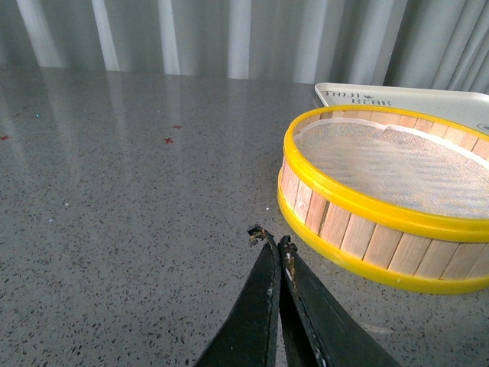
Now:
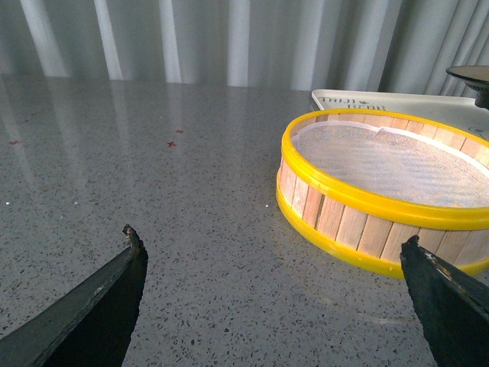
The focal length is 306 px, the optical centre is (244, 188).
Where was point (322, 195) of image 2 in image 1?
[327, 201]
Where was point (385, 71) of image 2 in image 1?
[391, 64]
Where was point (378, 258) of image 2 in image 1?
[385, 269]
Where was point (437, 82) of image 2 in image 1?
[444, 76]
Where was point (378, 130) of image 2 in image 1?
[385, 128]
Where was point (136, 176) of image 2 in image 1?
[131, 175]
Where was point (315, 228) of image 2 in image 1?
[318, 235]
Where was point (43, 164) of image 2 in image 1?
[34, 162]
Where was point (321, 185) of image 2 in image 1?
[325, 190]
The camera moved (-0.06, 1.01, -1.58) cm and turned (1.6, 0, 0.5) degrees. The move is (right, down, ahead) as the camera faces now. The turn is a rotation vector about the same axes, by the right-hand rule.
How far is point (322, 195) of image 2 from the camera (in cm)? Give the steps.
In image 1: (327, 201)
Lens distortion: small
Without the rotation = (327, 201) rotated by (-1.6, 0, -0.5) degrees = (327, 209)
Shift in y = 209 - 195 = 14 px
Pixels from centre = 209 - 188 = 21 px
Depth = (focal length · move down - pixels from centre · move ahead) / shift = (306 · 1.01 - 21 · (-1.58)) / 14 = (309.06 - (-33.18)) / 14 = 342.24 / 14 = 24.4 cm
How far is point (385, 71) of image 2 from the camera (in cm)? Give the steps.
In image 1: (391, 64)
Lens distortion: small
Without the rotation = (391, 64) rotated by (-1.6, 0, -0.5) degrees = (388, 73)
Shift in x = 388 - 385 = 3 px, too small to triangulate
Depth ≈ 72.0 cm
